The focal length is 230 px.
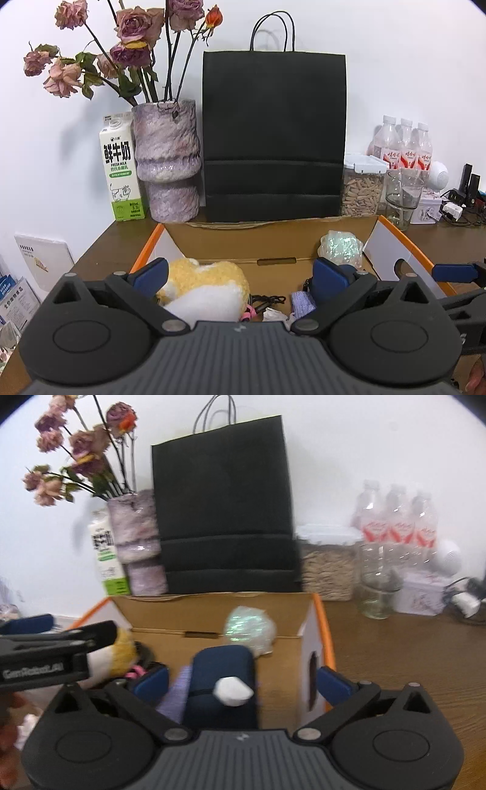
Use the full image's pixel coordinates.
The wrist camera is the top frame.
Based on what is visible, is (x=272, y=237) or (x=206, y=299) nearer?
(x=206, y=299)

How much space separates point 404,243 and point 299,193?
0.216m

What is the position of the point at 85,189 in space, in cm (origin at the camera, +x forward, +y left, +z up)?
(54.9, 45.6, 4.0)

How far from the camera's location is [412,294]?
0.238 ft

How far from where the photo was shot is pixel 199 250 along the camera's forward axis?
32.2cm

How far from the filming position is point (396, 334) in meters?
0.045

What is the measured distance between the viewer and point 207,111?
0.363m

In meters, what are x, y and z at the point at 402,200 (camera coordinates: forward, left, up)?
(0.397, -0.345, 0.006)

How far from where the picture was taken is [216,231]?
31.0 cm

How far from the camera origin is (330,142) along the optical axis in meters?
0.367

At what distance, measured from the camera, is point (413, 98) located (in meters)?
0.412

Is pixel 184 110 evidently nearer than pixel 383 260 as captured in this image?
No

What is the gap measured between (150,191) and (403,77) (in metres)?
0.663

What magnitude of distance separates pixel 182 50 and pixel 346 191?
0.459m

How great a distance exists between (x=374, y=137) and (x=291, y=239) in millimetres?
362

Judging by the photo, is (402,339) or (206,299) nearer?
(402,339)

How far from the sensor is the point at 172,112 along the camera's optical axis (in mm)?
353
